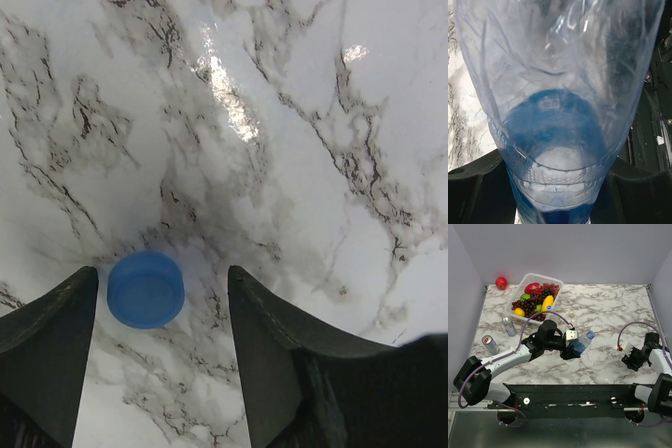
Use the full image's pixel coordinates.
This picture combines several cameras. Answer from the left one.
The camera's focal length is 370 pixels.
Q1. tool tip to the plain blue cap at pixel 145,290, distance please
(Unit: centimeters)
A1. 1.1 centimeters

